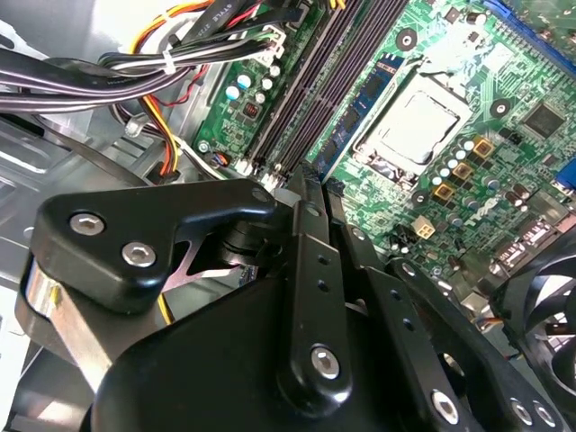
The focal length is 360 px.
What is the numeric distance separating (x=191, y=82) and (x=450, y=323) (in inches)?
7.67

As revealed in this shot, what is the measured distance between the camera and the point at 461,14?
192 millimetres

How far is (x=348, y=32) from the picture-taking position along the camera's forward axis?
19.6cm

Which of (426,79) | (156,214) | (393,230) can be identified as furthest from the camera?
(393,230)

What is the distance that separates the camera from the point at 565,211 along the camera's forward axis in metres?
0.221

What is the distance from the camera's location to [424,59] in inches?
8.01

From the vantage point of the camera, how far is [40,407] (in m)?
0.166

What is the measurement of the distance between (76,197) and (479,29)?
217mm

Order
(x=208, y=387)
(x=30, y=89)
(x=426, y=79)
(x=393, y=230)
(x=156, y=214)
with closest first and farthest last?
(x=208, y=387) < (x=156, y=214) < (x=30, y=89) < (x=426, y=79) < (x=393, y=230)

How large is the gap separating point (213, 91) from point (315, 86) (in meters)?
0.063

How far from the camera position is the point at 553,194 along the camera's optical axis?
0.247m

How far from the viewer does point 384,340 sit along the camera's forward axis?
0.259 ft

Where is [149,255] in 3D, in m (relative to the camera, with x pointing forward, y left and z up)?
(0.073, 0.028, -0.008)

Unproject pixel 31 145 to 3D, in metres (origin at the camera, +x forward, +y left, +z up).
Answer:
(0.230, 0.166, 0.045)

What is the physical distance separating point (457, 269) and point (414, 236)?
0.050 meters

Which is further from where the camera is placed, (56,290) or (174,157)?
(174,157)

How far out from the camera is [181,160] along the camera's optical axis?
24.3 centimetres

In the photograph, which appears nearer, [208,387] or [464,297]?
[208,387]

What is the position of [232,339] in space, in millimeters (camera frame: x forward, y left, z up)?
(68, 10, -24)

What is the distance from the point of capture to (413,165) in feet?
0.766

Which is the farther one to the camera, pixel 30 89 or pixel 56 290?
pixel 30 89

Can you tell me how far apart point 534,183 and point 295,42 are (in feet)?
0.617

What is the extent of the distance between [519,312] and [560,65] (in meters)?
0.145
